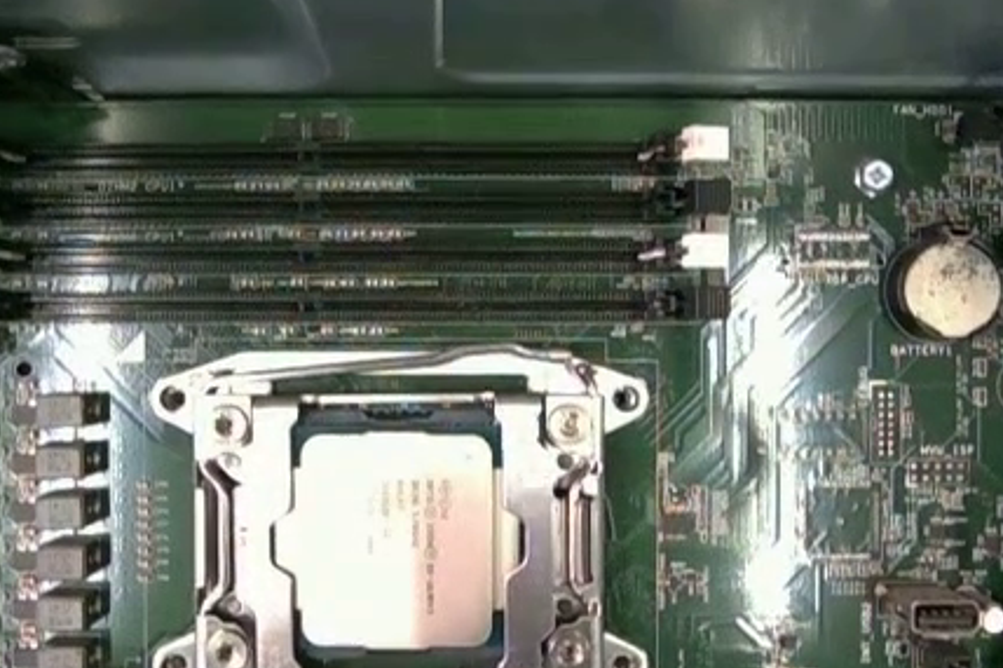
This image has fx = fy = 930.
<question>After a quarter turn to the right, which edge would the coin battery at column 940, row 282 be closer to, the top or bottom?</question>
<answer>bottom</answer>
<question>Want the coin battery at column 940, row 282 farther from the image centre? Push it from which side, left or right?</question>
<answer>left</answer>
